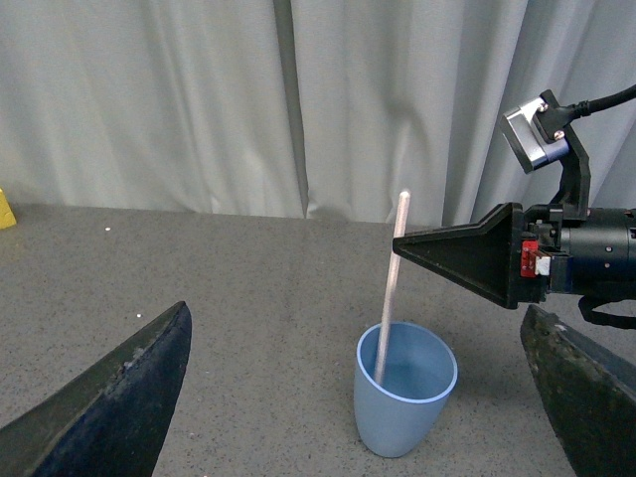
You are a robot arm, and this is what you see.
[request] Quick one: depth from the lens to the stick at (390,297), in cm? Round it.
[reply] 31 centimetres
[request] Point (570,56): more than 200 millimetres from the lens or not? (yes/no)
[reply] Yes
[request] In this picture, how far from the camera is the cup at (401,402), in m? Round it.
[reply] 0.28 metres
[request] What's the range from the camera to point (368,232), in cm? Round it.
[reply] 68 centimetres
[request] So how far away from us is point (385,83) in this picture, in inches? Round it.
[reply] 22 inches
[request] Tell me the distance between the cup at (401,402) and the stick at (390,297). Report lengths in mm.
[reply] 77 millimetres
